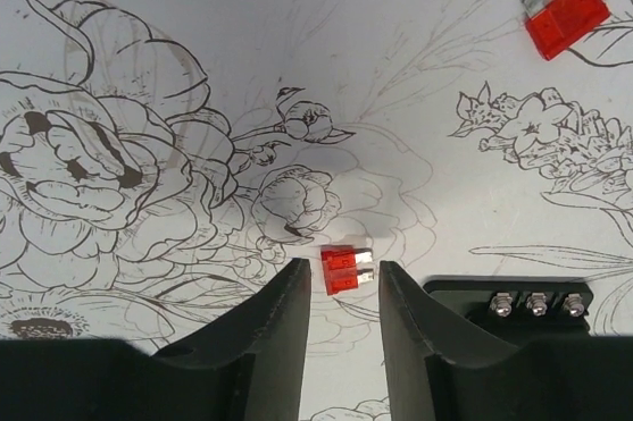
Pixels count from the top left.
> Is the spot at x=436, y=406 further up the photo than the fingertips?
No.
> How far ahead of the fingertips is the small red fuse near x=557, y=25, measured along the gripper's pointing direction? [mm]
34 mm or so.
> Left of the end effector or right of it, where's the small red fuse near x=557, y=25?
Right, no doubt.
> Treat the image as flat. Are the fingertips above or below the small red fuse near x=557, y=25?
The fingertips appear below the small red fuse near x=557, y=25 in the image.
